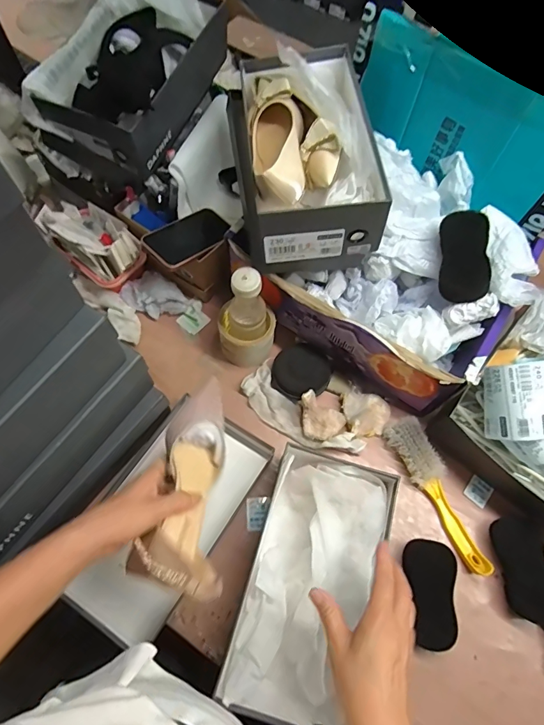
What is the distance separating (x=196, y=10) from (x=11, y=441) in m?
0.72

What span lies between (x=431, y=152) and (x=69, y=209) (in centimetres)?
58.9

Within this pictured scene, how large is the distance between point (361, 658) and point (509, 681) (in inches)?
12.94

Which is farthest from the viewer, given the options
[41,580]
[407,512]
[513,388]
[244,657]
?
[407,512]

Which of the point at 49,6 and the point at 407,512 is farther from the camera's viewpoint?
the point at 49,6

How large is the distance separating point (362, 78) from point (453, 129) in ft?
0.52

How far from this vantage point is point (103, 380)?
1.557 feet

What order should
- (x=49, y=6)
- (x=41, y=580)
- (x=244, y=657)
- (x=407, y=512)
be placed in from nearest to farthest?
(x=41, y=580), (x=244, y=657), (x=407, y=512), (x=49, y=6)

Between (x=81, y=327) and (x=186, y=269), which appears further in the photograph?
(x=186, y=269)

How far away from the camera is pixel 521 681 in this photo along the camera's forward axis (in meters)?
0.53

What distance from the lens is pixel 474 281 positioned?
553 mm

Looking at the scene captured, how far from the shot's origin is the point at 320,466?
579mm

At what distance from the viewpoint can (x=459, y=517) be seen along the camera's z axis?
0.60 m

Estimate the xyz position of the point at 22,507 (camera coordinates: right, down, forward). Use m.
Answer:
(-0.274, 0.159, 0.459)

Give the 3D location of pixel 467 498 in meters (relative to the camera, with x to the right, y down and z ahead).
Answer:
(0.292, 0.204, 0.624)

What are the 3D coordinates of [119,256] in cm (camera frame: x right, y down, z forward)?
(-25.1, -17.5, 68.7)

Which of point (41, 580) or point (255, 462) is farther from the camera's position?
point (255, 462)

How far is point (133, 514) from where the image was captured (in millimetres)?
410

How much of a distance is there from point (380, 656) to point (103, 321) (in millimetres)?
390

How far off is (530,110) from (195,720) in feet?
2.46

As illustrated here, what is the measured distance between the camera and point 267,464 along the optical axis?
62.6cm

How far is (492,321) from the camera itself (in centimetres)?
57.6

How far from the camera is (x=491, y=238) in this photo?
57.9cm
